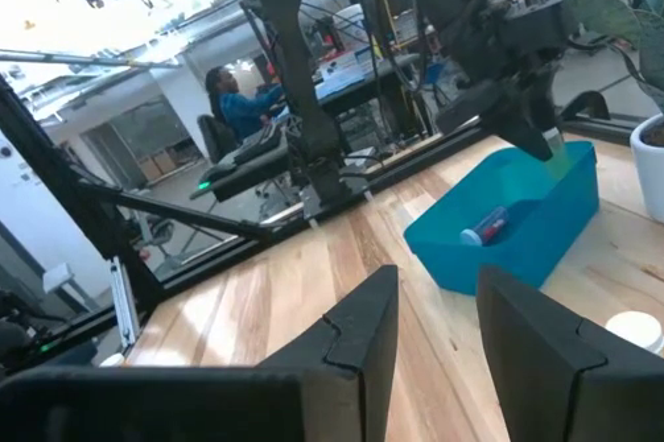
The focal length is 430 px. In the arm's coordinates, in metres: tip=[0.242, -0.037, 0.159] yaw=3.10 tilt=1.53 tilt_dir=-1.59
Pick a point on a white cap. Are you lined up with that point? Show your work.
White cap: at (631, 325)
Spot straight below the gripper: below the image
Gap right in the image ≈ 0.073 m
Gap up in the image ≈ 0.090 m
Image right, in the arm's axes = (cos(yaw), sin(yaw)) = (cos(3.10), sin(3.10)) = (-0.999, 0.042)
Image up, in the arm's axes = (-sin(yaw), cos(yaw)) = (-0.042, -0.999)
Move = gap right × image right + gap up × image up = 0.073 × (-0.999, 0.042) + 0.090 × (-0.042, -0.999) = (-0.077, -0.087) m
Goal = tip + move = (0.242, -0.037) + (-0.077, -0.087) = (0.165, -0.124) m
Distance to move = √((-0.077)² + (-0.087)²) = 0.116 m
Lined up (within 0.02 m)? 0.116 ≥ 0.02, so no
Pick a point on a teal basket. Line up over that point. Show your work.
Teal basket: at (552, 206)
Spot straight below the gripper: below the image
Gap right in the image ≈ 0.081 m
Gap up in the image ≈ 0.243 m
Image right, in the arm's axes = (cos(yaw), sin(yaw)) = (cos(3.10), sin(3.10)) = (-0.999, 0.042)
Image up, in the arm's axes = (-sin(yaw), cos(yaw)) = (-0.042, -0.999)
Move = gap right × image right + gap up × image up = 0.081 × (-0.999, 0.042) + 0.243 × (-0.042, -0.999) = (-0.091, -0.239) m
Goal = tip + move = (0.242, -0.037) + (-0.091, -0.239) = (0.151, -0.276) m
Distance to move = √((-0.091)² + (-0.239)²) = 0.256 m
Lined up already (within 0.02 m)? 0.256 ≥ 0.02, so no
